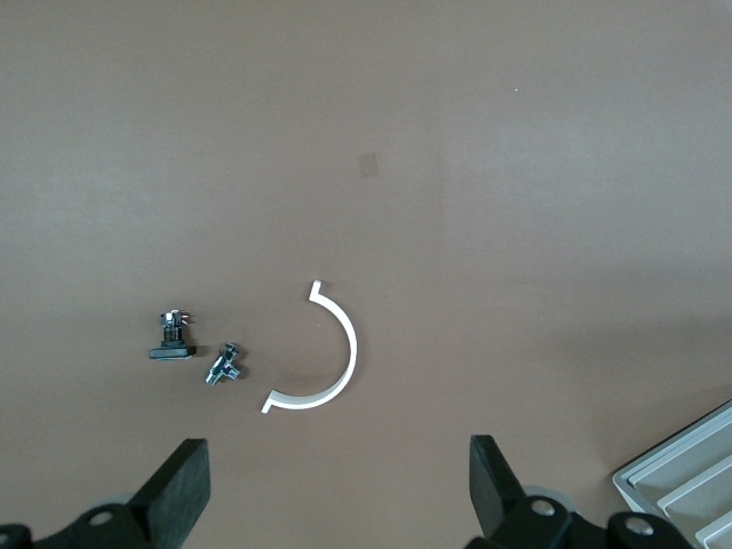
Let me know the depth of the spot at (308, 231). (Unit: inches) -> 23.2
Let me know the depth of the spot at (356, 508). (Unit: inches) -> 25.3
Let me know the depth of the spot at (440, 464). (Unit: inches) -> 25.0
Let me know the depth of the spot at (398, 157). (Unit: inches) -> 22.7
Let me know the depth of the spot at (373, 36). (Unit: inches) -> 21.9
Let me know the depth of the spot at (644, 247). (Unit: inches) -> 23.5
